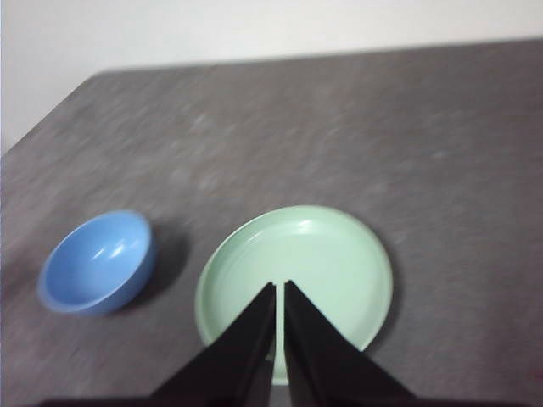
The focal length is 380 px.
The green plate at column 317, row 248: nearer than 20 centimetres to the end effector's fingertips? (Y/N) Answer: N
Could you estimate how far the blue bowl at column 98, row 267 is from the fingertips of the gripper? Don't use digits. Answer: forty-four centimetres
